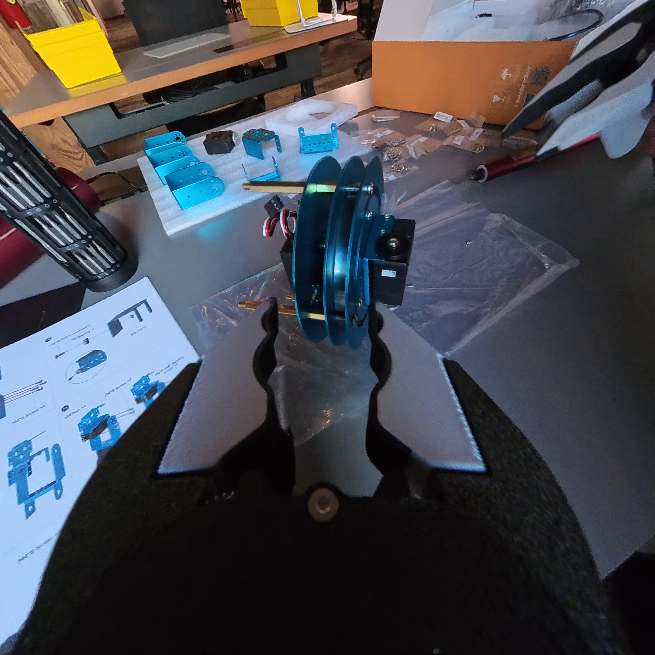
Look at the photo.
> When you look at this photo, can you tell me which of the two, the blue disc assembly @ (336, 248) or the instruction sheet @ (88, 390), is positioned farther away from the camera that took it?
The instruction sheet.
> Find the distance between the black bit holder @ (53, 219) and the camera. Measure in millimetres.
Approx. 238 millimetres.
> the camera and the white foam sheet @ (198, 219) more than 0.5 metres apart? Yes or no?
No.
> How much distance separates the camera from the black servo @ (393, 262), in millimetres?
Approx. 147 millimetres.
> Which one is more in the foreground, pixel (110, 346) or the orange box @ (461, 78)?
Pixel (110, 346).
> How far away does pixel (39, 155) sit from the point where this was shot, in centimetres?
Approx. 23 centimetres.
